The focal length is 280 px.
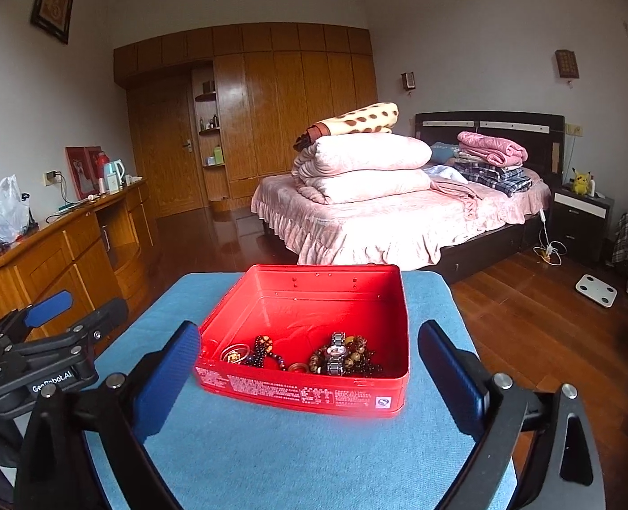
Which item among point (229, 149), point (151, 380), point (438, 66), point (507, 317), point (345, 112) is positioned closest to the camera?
point (151, 380)

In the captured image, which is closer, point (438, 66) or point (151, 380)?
point (151, 380)

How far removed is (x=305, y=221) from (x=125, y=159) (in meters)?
3.158

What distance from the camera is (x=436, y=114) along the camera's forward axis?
2.659 meters

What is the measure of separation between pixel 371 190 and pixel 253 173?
99.29 inches

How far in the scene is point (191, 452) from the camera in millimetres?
218

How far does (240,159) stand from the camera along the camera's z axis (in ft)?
10.846

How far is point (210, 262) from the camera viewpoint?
2.106m

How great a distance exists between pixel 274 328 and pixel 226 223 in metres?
2.918

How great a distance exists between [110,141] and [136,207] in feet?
4.842

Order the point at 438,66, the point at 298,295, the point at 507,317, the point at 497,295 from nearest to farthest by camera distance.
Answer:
the point at 298,295
the point at 507,317
the point at 497,295
the point at 438,66

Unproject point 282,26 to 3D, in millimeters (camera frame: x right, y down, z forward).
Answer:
(-408, -3092, 2762)

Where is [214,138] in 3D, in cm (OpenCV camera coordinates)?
(-132.4, -155.2, 328.9)

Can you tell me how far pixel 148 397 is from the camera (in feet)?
0.215

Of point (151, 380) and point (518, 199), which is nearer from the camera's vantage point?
point (151, 380)

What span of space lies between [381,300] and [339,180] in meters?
0.896

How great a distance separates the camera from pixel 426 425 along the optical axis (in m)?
0.232

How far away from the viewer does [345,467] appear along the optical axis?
0.665ft

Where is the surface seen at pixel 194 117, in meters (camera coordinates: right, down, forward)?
(-1.630, -1.882, 3.182)

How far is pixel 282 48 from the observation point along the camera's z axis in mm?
2904

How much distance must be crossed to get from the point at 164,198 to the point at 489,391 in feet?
13.972

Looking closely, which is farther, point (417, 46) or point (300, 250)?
point (417, 46)

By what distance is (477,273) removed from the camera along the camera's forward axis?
144.4 centimetres
